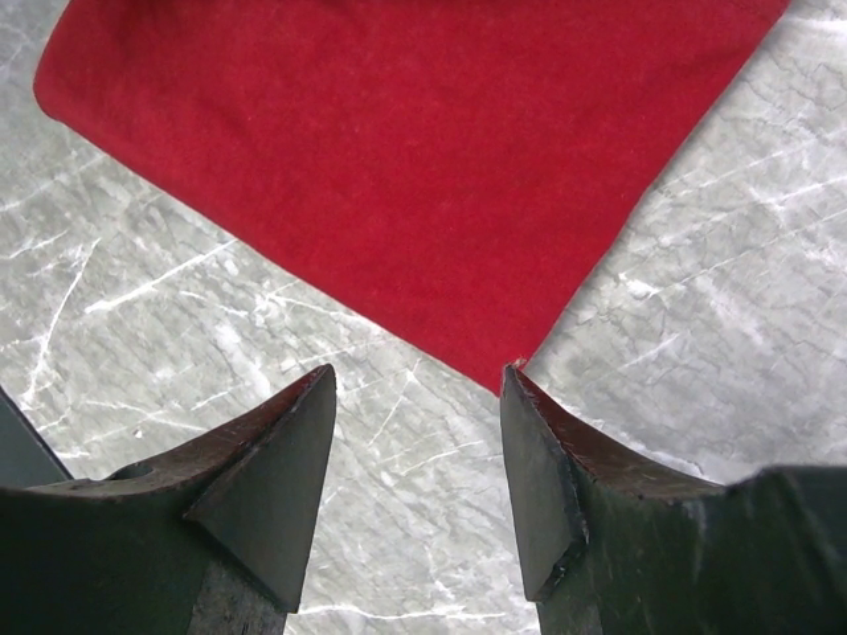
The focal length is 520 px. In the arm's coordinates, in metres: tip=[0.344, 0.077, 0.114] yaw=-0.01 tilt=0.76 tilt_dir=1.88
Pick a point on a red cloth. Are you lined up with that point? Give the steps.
Red cloth: pixel (440, 159)
Going straight down, the gripper lands at: (483, 323)
Offset right in the picture ~ -0.021 m
Offset up in the picture ~ 0.073 m
Picture right, in the arm's axes = (cos(yaw), sin(yaw)) = (cos(-0.01), sin(-0.01)) = (1.000, -0.010)
Picture up, in the arm's axes = (-sin(yaw), cos(yaw)) = (0.010, 1.000)
Move = offset right * picture right + offset up * picture up = -0.021 * (1.000, -0.010) + 0.073 * (0.010, 1.000) = (-0.020, 0.073) m
Goal = tip + move = (0.344, 0.077) + (-0.020, 0.073) = (0.324, 0.150) m
Length of the move = sqrt((-0.020)**2 + 0.073**2) = 0.076 m
Lined up (within 0.02 m)? 0.076 >= 0.02, so no
